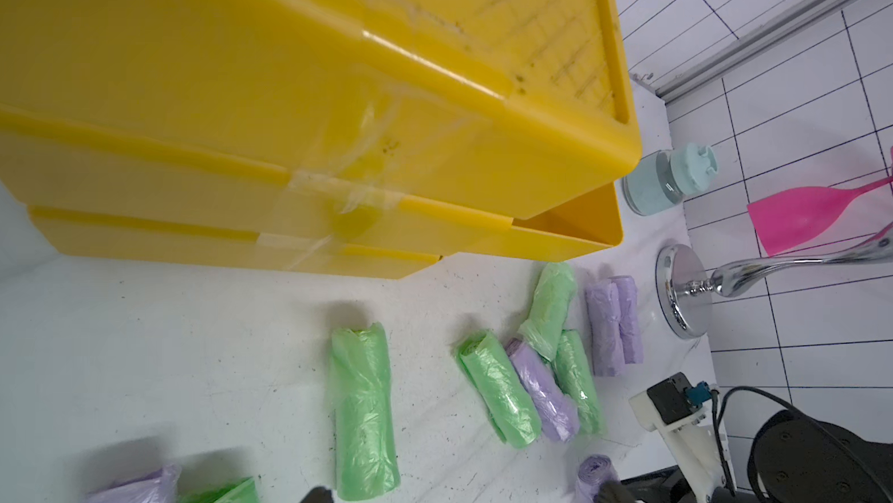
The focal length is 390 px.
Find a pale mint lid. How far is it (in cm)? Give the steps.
Location: (695, 167)
Edges: (687, 144), (702, 191)
Apparent size = √((702 − 687)² + (191 − 144)²) = 49 px
Physical size ≈ 6.5 cm
Depth = focal length × physical size ÷ apparent size = 390 × 6.5 ÷ 49 = 51.7 cm
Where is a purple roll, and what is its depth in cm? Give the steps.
Location: (554, 405)
Edges: (524, 342), (568, 441)
Apparent size = √((568 − 524)² + (441 − 342)²) = 108 px
Physical size ≈ 10.3 cm
Depth = focal length × physical size ÷ apparent size = 390 × 10.3 ÷ 108 = 37.2 cm
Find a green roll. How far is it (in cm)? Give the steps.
Location: (367, 468)
Edges: (335, 414), (390, 409)
Apparent size = √((390 − 335)² + (414 − 409)²) = 55 px
Physical size ≈ 3.6 cm
Depth = focal length × physical size ÷ apparent size = 390 × 3.6 ÷ 55 = 25.5 cm
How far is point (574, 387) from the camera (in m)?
0.41
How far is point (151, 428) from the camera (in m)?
0.22
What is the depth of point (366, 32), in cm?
8.6
